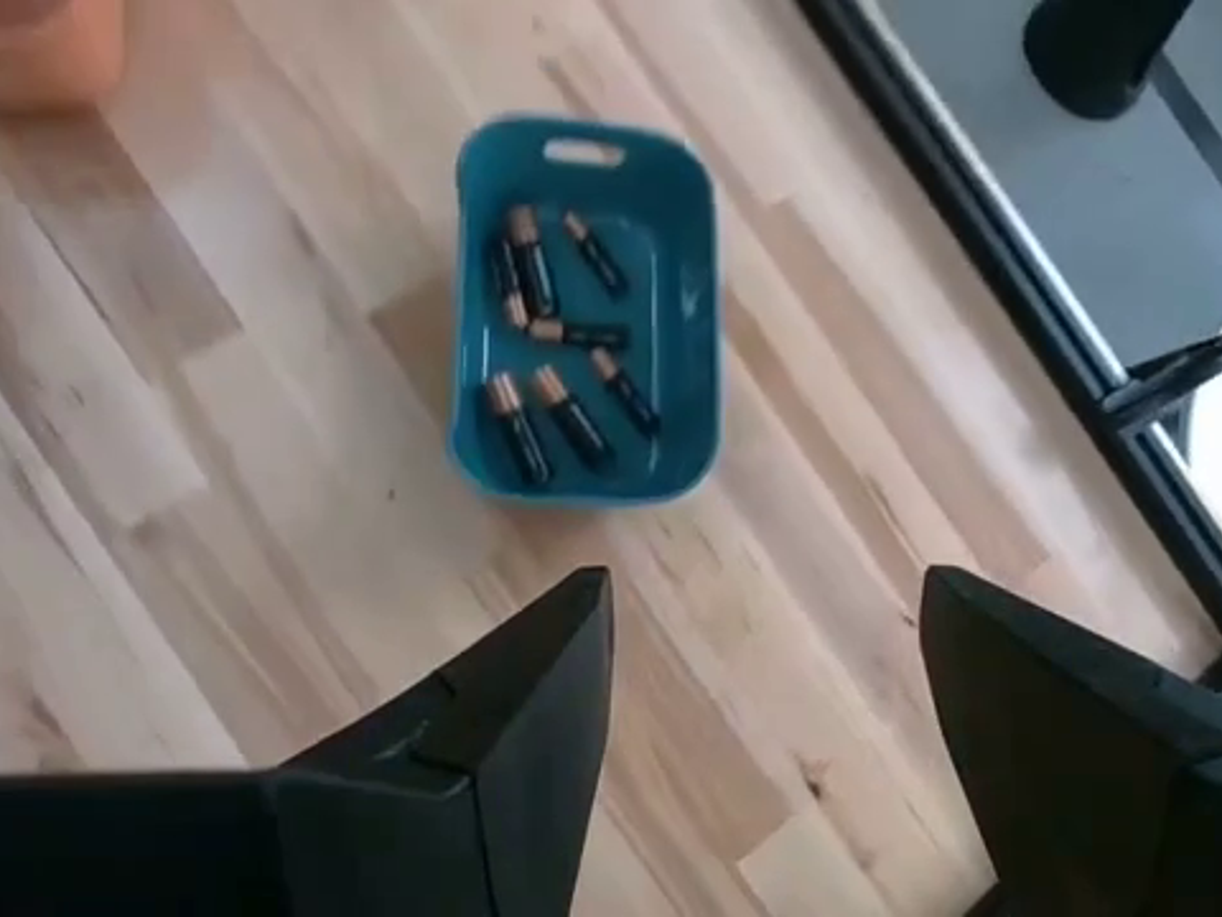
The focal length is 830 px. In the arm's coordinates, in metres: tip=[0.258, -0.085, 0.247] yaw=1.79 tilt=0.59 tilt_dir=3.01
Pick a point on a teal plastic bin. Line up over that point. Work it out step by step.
Teal plastic bin: at (584, 304)
Going straight down, the gripper lands at: (589, 613)
Gap right in the image: about -0.007 m
Gap up in the image: about 0.139 m
Image right, in the arm's axes = (cos(yaw), sin(yaw)) = (cos(1.79), sin(1.79)) = (-0.217, 0.976)
Image up, in the arm's axes = (-sin(yaw), cos(yaw)) = (-0.976, -0.217)
Move = gap right * image right + gap up * image up = -0.007 * (-0.217, 0.976) + 0.139 * (-0.976, -0.217) = (-0.134, -0.037) m
Target = tip + move = (0.258, -0.085) + (-0.134, -0.037) = (0.124, -0.122) m
Distance to move = sqrt((-0.134)^2 + (-0.037)^2) = 0.139 m
Already lined up (within 0.02 m)? 0.139 >= 0.02, so no
